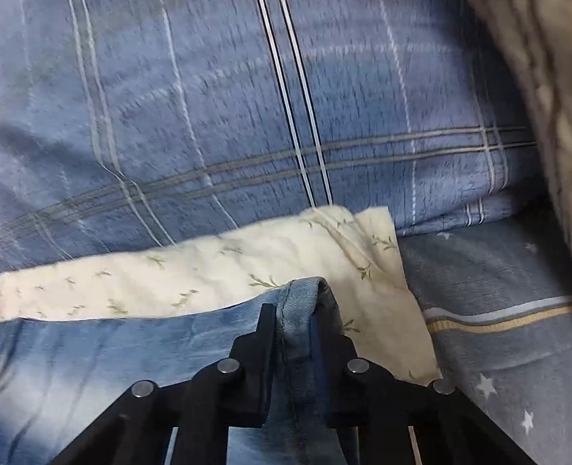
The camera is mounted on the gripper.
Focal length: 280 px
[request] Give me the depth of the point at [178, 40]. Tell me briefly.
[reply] The distance from the camera to the point at [178, 40] is 0.155 m.
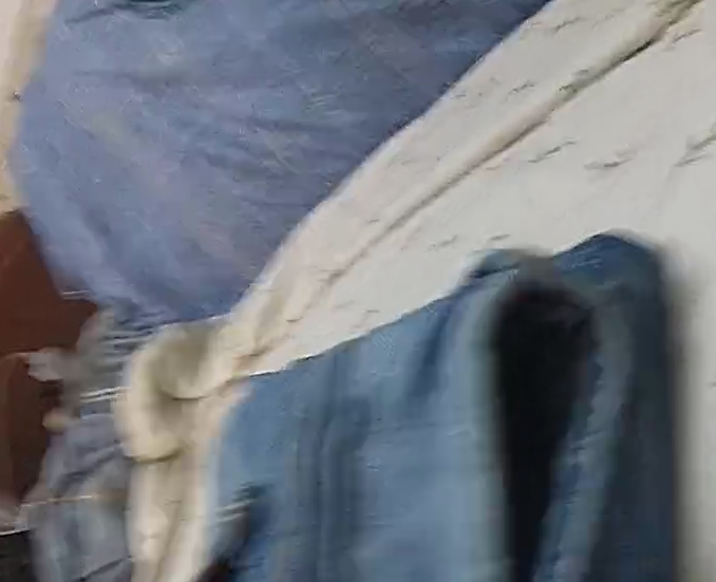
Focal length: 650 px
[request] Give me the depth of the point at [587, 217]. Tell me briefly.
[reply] The distance from the camera to the point at [587, 217] is 0.201 m.
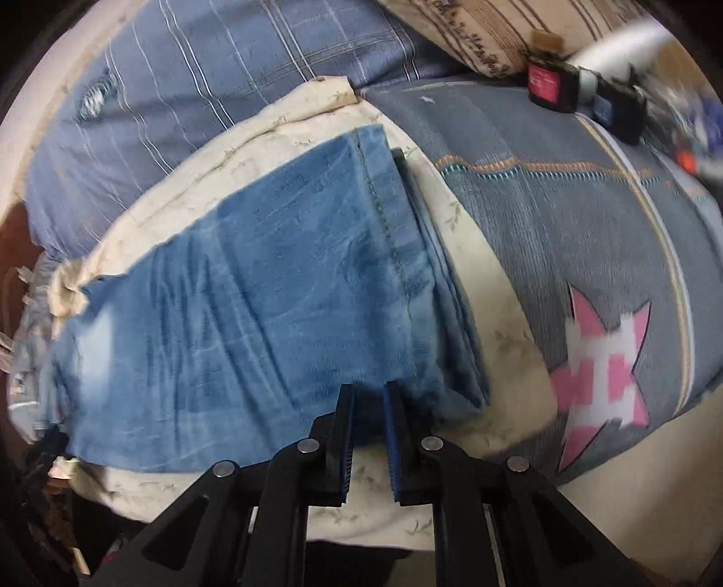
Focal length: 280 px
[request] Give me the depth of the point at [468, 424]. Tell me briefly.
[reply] The distance from the camera to the point at [468, 424] is 0.106 m.
